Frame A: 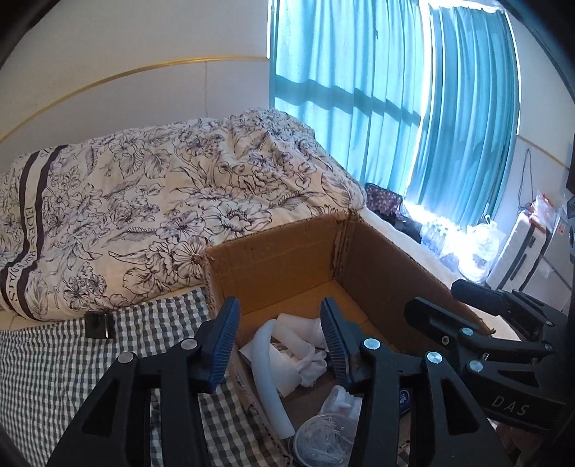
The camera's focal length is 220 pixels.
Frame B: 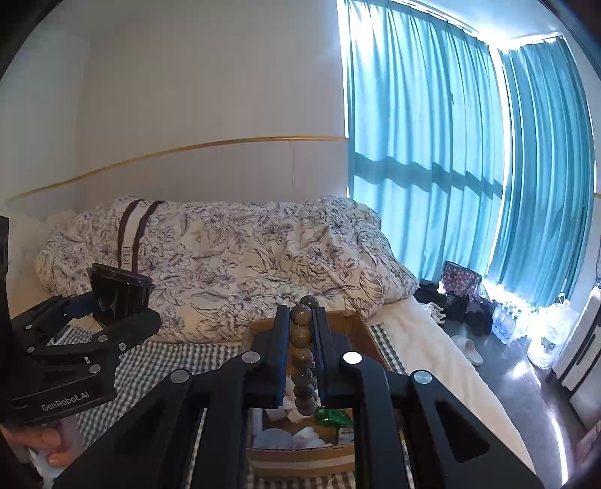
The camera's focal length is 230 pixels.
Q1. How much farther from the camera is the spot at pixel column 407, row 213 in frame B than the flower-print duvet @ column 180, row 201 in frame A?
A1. 982 millimetres.

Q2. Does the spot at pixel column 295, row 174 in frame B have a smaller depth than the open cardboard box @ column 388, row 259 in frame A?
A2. No.

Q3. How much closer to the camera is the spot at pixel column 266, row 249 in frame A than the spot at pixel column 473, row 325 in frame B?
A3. 1021 millimetres.

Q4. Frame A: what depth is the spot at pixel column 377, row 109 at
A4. 1338 millimetres.

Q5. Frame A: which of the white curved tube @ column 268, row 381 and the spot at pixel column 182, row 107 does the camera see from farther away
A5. The spot at pixel column 182, row 107.

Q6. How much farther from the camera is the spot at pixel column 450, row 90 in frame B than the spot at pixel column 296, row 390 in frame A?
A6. 867 millimetres.

